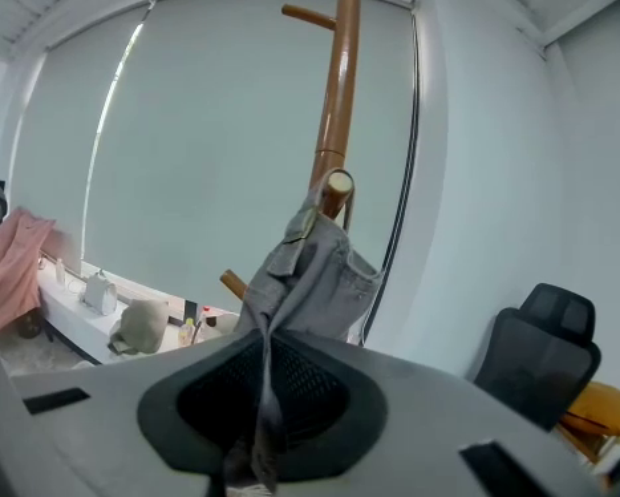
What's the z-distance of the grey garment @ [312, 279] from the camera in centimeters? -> 11.6 centimeters
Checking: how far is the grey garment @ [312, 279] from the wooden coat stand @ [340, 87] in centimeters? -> 21.4 centimeters
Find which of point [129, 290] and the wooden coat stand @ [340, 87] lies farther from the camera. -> point [129, 290]
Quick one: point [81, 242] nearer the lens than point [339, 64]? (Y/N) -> N
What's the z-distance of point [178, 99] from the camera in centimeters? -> 77.7 centimeters
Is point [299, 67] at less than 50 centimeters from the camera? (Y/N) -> N
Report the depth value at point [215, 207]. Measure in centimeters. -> 89.1 centimeters
